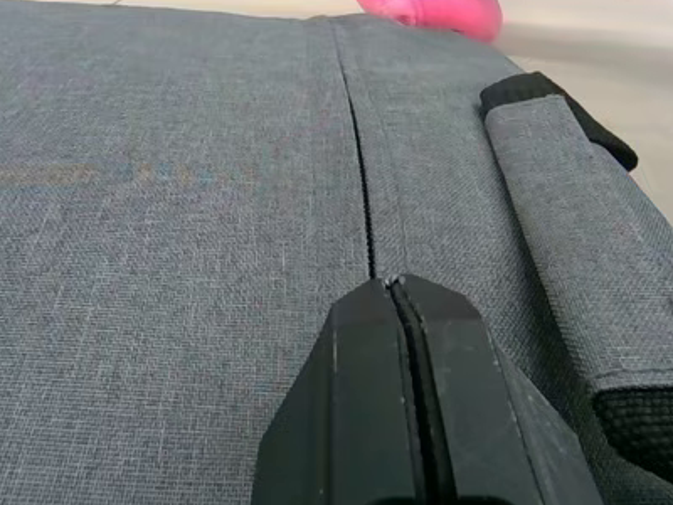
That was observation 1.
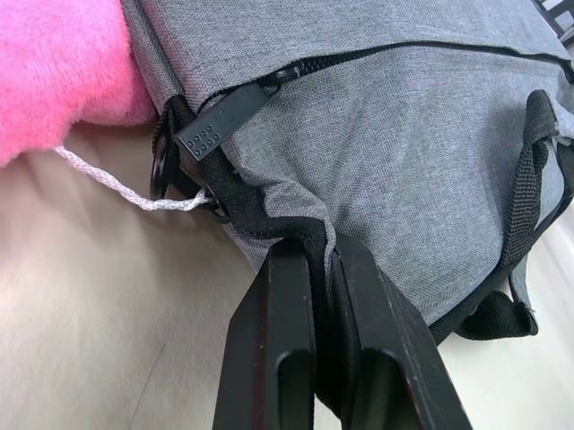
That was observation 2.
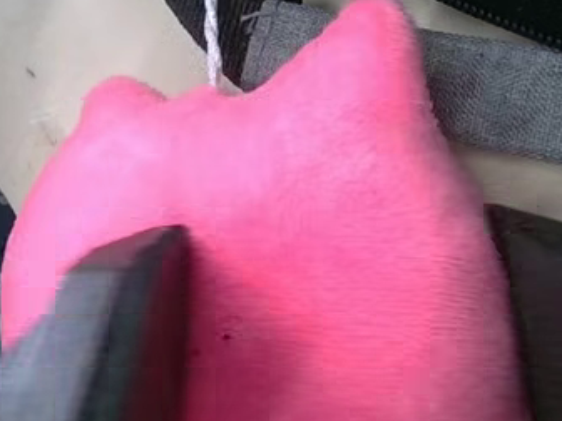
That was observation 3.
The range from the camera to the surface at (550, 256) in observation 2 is 274 millimeters.
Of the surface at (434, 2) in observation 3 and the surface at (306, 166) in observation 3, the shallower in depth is the surface at (306, 166) in observation 3.
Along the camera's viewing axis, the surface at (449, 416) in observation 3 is 81 millimeters out.
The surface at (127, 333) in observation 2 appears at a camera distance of 111 millimeters.
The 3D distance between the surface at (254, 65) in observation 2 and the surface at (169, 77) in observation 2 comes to 24 millimeters.
